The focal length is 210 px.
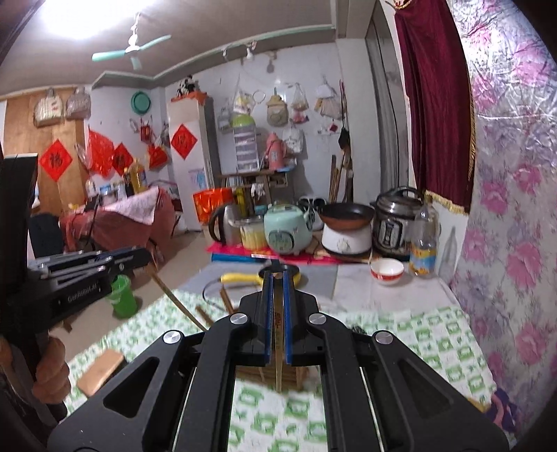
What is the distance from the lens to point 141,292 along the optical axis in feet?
4.92

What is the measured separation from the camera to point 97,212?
1161 millimetres

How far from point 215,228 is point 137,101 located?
258.6 centimetres

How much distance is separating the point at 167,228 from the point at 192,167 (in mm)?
834

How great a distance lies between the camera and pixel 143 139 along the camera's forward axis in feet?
7.92

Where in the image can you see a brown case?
(101, 369)

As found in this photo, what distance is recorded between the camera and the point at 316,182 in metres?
2.43

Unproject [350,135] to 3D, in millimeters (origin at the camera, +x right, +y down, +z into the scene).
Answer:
(729, -884, 1971)

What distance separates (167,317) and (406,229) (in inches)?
35.95

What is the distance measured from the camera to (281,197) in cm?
229.6

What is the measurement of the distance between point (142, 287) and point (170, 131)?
6.133 feet

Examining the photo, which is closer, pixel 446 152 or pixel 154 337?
pixel 154 337

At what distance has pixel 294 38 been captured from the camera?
1.66 metres

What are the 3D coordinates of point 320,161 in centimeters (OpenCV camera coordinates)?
(46.4, -68.8, 232.9)

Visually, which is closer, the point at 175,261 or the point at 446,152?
the point at 446,152

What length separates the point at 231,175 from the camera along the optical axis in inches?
86.99

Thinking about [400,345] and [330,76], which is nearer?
[400,345]

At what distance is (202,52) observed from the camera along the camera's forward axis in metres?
1.75
